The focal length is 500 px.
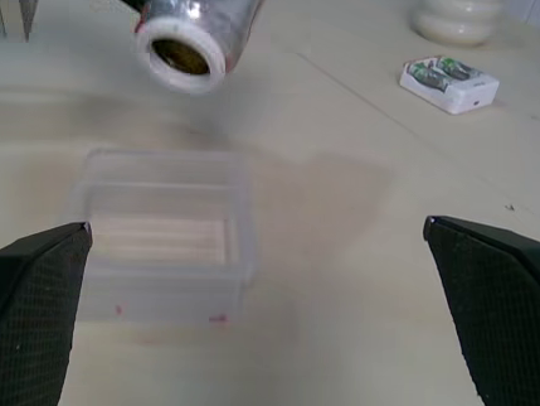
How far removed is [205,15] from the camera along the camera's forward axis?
240mm

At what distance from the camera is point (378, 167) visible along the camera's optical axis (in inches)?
16.04

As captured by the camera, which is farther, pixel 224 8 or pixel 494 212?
pixel 494 212

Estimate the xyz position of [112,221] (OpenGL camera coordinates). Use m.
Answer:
(-0.100, -0.011, -0.310)

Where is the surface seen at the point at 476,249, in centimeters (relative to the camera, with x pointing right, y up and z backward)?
(3.5, -0.8, -8.9)

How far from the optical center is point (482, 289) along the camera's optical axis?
0.282 feet

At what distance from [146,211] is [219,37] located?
129mm

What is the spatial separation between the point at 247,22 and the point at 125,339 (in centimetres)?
17.5

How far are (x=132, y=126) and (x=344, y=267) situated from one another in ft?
0.69

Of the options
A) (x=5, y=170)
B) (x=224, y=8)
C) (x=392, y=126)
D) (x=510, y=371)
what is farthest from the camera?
(x=392, y=126)

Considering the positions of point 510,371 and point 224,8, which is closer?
point 510,371

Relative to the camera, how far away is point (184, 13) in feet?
0.78

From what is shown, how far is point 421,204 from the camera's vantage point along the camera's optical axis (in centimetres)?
37.2

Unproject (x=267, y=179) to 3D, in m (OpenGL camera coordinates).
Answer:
(-0.002, 0.018, -0.372)

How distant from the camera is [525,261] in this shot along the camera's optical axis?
0.253ft

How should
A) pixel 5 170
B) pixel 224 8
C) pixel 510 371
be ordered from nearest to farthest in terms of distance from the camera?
pixel 510 371 < pixel 224 8 < pixel 5 170

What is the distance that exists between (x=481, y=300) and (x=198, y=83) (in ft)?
0.72

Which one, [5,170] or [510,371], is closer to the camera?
[510,371]

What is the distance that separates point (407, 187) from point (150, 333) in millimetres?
229

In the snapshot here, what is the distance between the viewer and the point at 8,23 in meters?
0.23

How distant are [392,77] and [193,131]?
25.5 cm

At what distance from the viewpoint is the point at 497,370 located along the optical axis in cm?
8.1

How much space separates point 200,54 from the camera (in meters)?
0.26
